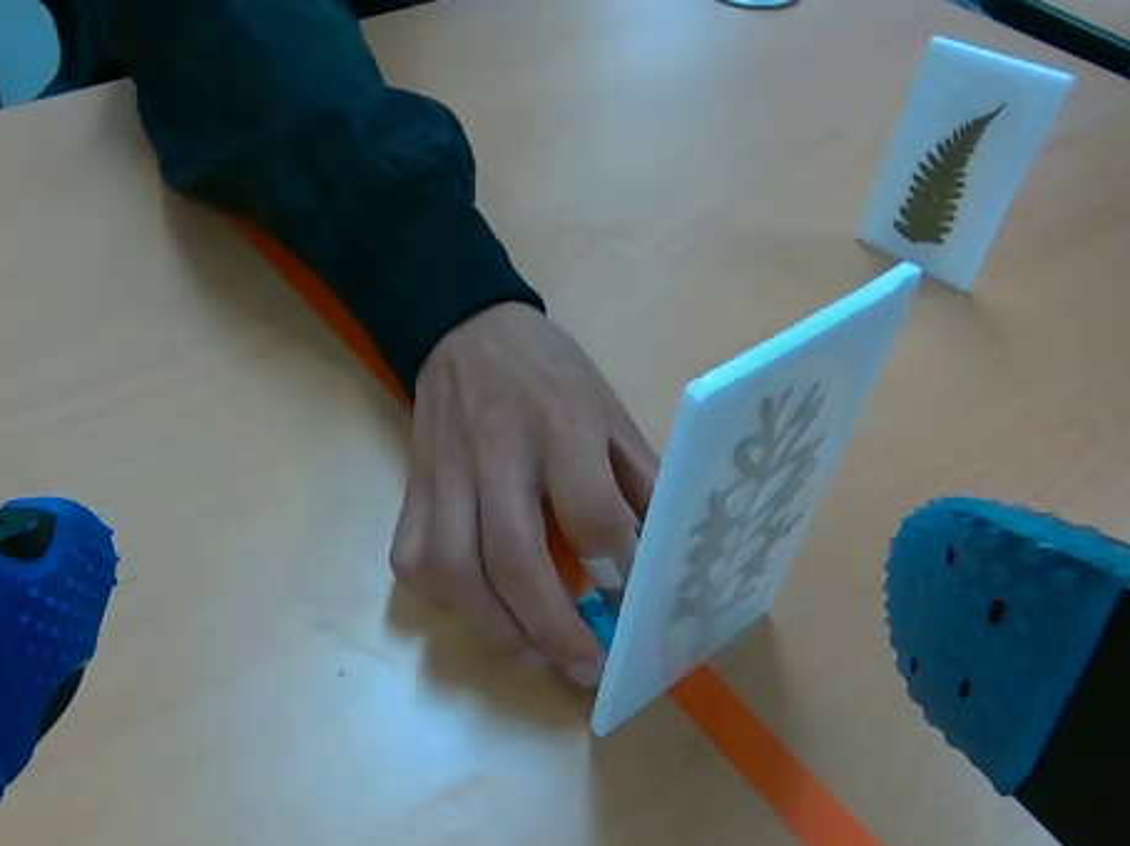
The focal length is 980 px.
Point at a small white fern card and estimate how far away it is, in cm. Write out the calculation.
Position in the image: (981, 110)
Edge pixels: (897, 131), (1019, 183)
Apparent size = √((1019 − 897)² + (183 − 131)²) = 133 px
Real size ≈ 6.1 cm
Distance from the camera = focal length × real size / apparent size = 980 × 6.1 / 133 = 44.9 cm
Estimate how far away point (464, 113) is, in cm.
57.0
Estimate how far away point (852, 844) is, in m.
0.296
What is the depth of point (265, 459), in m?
0.393
